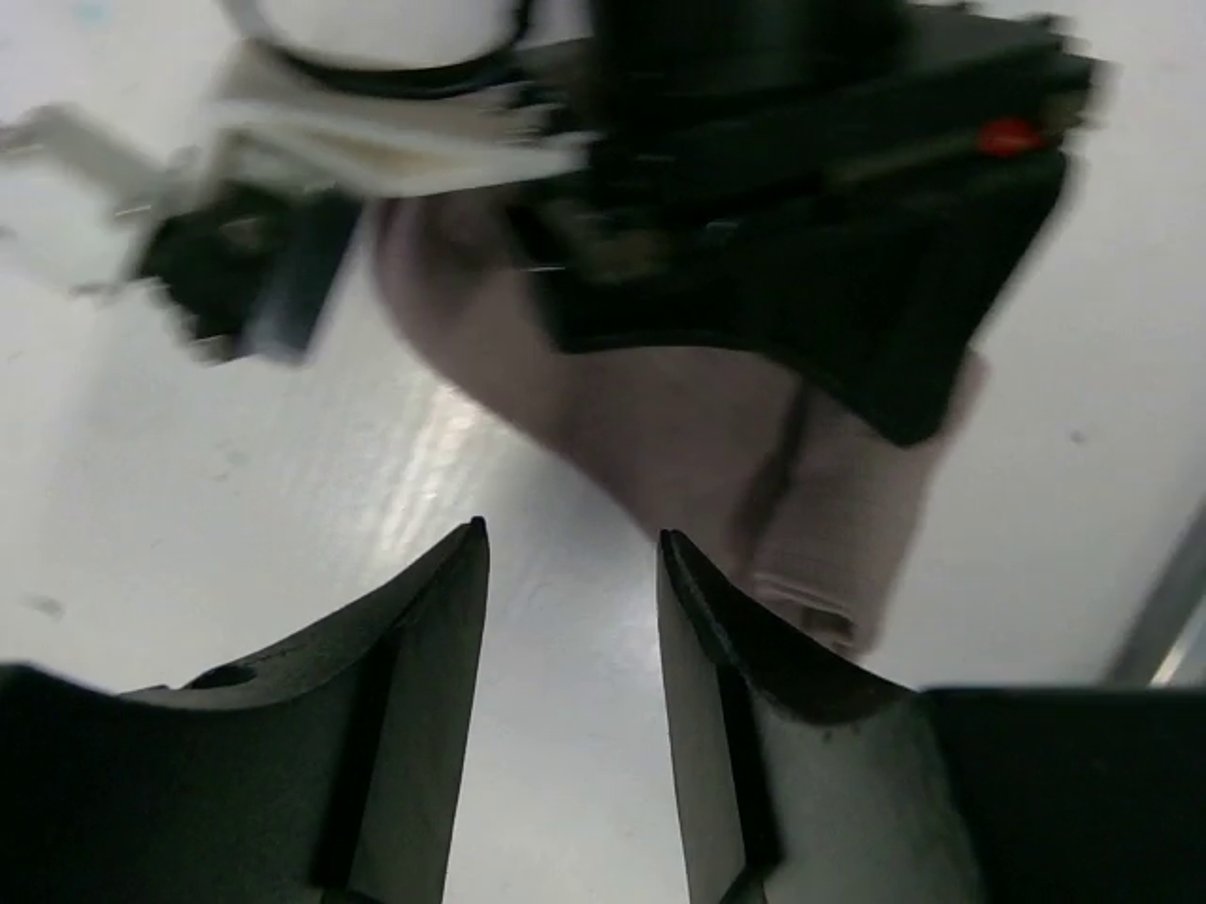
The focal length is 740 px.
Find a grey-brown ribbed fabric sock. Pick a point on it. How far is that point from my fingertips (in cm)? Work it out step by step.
Where the fingertips would meet: pixel (570, 544), depth ≈ 14.9 cm
Grey-brown ribbed fabric sock: pixel (713, 443), depth ≈ 21.6 cm
Ahead = object depth - fingertip depth = 21.6 - 14.9 = 6.7 cm
Right of the fingertips ≈ 3.9 cm
Down from the fingertips ≈ -2.2 cm
Straight-line distance = √(ahead² + right² + down²) = √(6.7² + 3.9² + (-2.2)²) = 8.1 cm
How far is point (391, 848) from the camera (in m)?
0.085
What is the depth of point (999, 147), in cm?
12.2
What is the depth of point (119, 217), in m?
0.105
